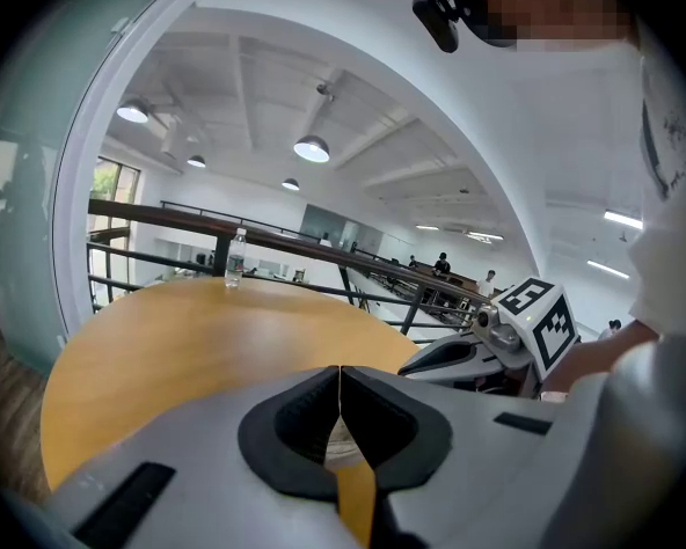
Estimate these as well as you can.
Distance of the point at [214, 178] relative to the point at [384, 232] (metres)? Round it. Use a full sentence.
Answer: Taking depth into account, the point at [384, 232] and the point at [214, 178] are 6.2 m apart.
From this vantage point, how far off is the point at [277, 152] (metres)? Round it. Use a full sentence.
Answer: In camera coordinates, the point at [277, 152] has a depth of 4.8 m.
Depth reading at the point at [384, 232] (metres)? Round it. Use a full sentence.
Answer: Along the camera's viewing axis, the point at [384, 232] is 6.4 m out.
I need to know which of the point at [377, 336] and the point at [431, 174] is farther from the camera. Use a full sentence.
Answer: Between the point at [377, 336] and the point at [431, 174], the greater distance from the camera belongs to the point at [431, 174].
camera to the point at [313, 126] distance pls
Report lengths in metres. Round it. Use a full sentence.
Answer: The distance from the camera to the point at [313, 126] is 3.5 m.
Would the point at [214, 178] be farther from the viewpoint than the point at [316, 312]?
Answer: Yes.
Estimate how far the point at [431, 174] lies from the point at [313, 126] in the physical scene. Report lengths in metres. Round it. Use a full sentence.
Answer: The straight-line distance between the point at [313, 126] and the point at [431, 174] is 3.1 m.
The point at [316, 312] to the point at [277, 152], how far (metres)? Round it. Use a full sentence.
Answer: The distance of the point at [316, 312] from the point at [277, 152] is about 6.1 m.
